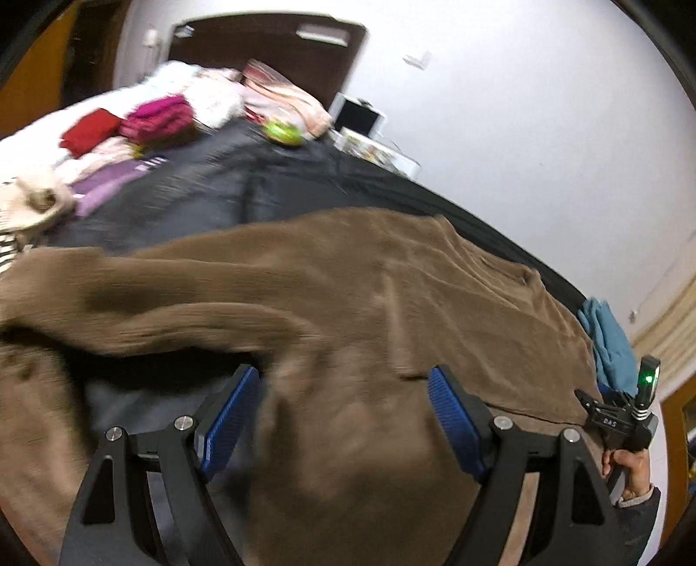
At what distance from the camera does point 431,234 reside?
316 mm

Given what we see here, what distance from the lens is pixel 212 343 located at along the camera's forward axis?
0.131m

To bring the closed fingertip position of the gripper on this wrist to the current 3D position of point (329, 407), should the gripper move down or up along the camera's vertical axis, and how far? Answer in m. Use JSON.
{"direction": "down", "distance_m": 0.031}

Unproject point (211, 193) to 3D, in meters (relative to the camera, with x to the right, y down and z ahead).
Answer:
(-0.148, -0.118, 0.261)

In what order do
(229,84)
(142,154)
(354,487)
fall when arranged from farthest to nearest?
(229,84) → (142,154) → (354,487)

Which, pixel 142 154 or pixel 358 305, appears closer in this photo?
pixel 358 305

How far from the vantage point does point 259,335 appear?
148 millimetres

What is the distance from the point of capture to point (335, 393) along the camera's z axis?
0.159 meters

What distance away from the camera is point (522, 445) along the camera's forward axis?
0.181 feet

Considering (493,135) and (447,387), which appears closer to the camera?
(447,387)

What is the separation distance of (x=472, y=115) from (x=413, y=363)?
1.038 meters

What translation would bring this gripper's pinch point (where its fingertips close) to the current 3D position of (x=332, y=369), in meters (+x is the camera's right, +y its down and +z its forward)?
(-0.006, 0.011, 0.038)

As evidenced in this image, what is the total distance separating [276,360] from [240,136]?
417 millimetres

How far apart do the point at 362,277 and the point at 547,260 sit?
1.111 meters

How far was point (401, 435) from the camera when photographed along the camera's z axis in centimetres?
15.5

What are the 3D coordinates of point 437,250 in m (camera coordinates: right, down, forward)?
(0.114, -0.056, 0.303)

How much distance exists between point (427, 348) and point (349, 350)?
0.232 ft

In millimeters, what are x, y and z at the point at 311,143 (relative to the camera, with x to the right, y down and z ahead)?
(-58, -292, 446)

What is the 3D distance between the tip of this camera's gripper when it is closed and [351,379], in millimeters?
44

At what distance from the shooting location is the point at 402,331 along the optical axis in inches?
8.34

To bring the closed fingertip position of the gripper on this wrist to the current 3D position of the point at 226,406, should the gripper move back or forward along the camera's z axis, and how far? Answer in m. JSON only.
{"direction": "back", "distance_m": 0.052}

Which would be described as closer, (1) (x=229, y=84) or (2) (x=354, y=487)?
(2) (x=354, y=487)

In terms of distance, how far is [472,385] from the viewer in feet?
0.661

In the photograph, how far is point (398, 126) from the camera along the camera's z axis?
932 millimetres

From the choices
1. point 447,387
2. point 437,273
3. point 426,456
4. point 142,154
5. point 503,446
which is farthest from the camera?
point 142,154

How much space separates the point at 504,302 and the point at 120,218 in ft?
1.478

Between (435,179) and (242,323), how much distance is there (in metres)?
1.089
